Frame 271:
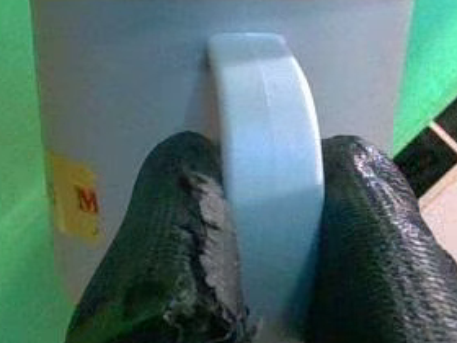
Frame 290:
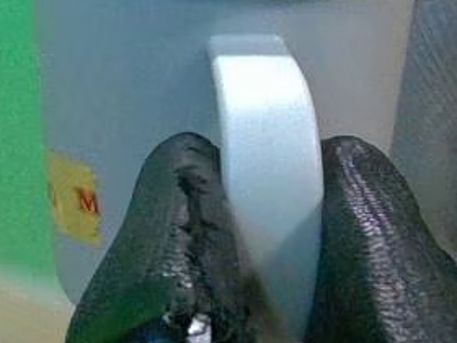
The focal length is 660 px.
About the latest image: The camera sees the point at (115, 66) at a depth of eleven centimetres.
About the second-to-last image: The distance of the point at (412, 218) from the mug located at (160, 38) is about five centimetres.
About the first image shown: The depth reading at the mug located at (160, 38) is ten centimetres.
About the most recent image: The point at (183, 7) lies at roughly ten centimetres from the camera.
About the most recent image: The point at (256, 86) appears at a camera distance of nine centimetres.
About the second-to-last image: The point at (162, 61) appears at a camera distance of ten centimetres.
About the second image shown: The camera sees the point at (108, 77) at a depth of eleven centimetres.
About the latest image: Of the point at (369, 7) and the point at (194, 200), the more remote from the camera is the point at (369, 7).
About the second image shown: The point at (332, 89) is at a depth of eleven centimetres.
